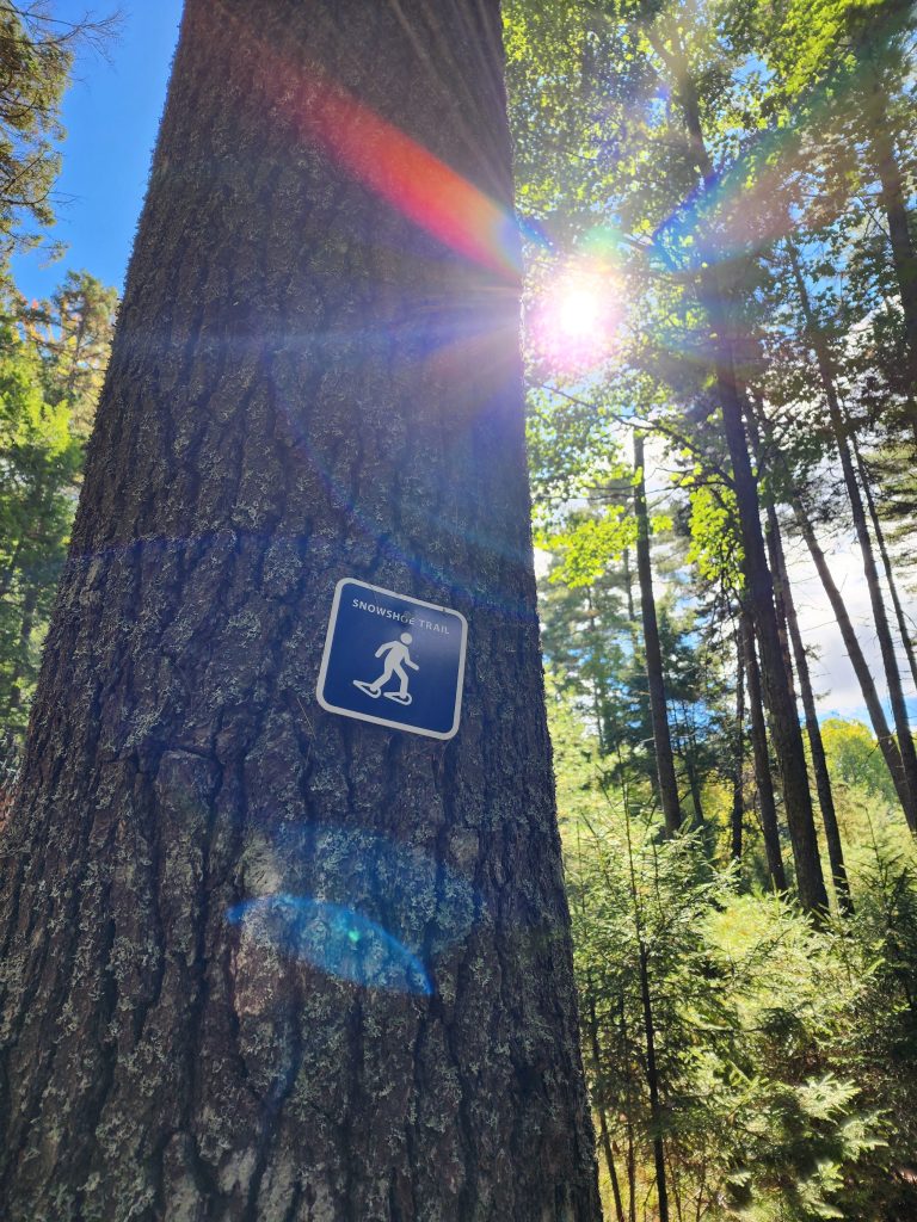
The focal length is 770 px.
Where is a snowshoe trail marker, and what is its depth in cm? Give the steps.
Position in the image: (393, 660)
Opposite edges: (332, 605), (459, 718)
Apparent span = √((459 − 332)² + (718 − 605)²) = 170 px
True span ≈ 12.5 cm
Distance = focal length × true span / apparent span = 770 × 12.5 / 170 = 56.6 cm
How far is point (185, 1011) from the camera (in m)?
0.49
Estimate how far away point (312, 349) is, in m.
0.60
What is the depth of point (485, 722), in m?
0.58
